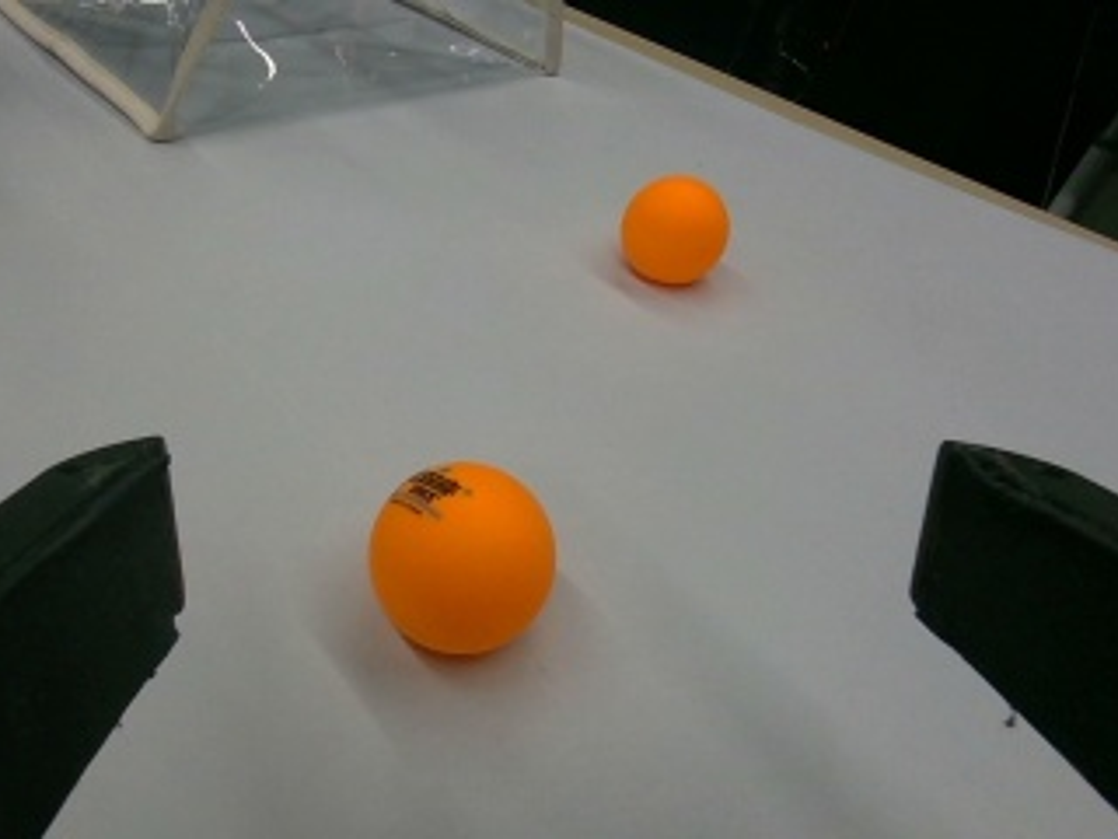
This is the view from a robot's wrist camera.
Test: the orange ping-pong ball seen at <462, 533> width greater than 7.4 cm? Yes or no? -> no
